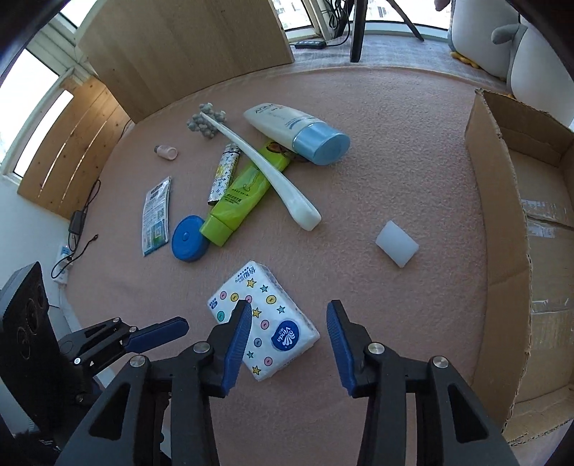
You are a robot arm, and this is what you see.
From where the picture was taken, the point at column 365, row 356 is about 74 millimeters away.
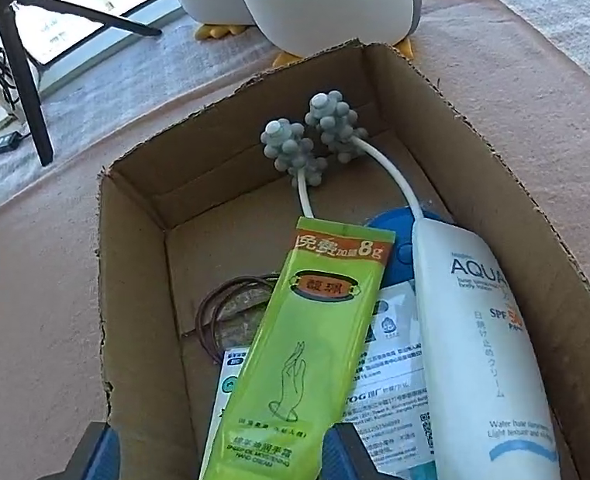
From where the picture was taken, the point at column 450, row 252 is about 179 millimeters away.
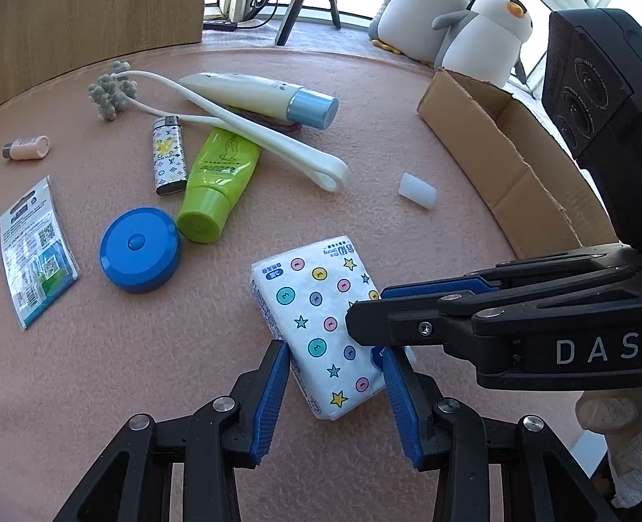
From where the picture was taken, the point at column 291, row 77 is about 277 millimeters away.
